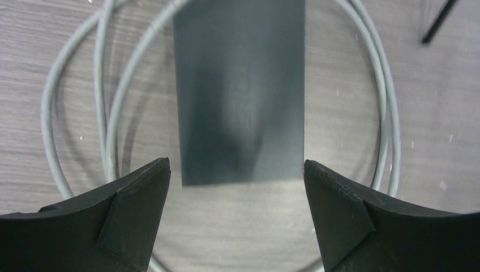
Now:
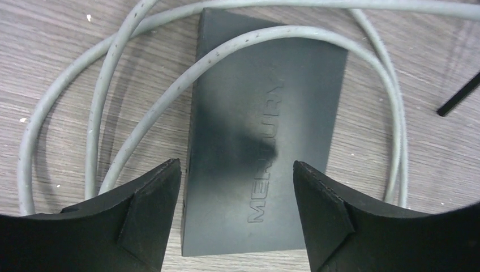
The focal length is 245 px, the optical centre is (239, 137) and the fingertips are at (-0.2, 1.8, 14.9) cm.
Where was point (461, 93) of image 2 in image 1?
[439, 19]
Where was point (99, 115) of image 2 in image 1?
[101, 78]
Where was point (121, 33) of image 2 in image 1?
[106, 8]
